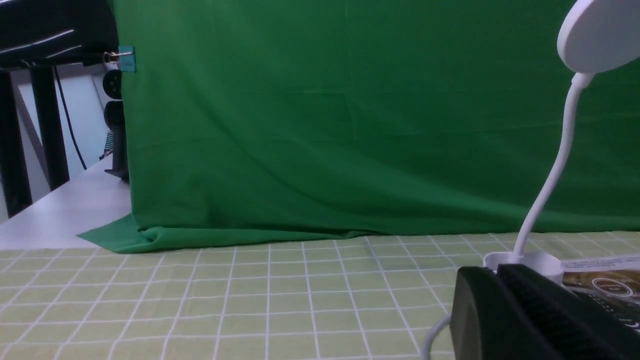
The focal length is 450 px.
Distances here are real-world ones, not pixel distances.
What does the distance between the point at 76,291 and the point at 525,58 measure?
0.638 metres

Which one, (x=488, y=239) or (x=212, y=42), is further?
(x=488, y=239)

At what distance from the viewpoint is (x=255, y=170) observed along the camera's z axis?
641 millimetres

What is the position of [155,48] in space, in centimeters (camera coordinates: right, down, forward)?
(-21.3, -17.7, 58.5)

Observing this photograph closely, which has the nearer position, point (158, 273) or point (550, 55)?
point (158, 273)

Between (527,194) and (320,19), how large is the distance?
0.400 metres

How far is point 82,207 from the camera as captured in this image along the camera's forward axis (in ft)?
2.590

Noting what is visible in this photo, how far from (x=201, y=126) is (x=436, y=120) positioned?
327mm

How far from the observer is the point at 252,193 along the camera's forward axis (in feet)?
2.133

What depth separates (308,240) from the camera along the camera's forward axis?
66.5cm

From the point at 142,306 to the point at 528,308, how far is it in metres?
0.477

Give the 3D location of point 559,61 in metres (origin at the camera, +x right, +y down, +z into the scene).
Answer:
(0.325, -0.170, 0.622)

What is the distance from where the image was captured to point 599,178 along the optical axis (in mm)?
687

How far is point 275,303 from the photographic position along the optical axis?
50.3 centimetres

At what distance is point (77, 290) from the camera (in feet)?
1.732

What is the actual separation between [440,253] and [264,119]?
30.5 centimetres

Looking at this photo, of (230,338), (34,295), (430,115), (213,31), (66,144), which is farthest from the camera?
(66,144)

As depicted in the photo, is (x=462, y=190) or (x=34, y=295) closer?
(x=34, y=295)

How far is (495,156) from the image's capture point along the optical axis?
661 millimetres

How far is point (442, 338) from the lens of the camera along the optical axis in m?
0.443

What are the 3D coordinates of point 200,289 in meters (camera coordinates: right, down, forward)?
(-0.142, 0.121, 0.530)

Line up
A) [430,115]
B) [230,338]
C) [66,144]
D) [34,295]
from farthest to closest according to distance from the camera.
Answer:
[66,144] → [430,115] → [34,295] → [230,338]

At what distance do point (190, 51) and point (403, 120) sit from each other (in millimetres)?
300
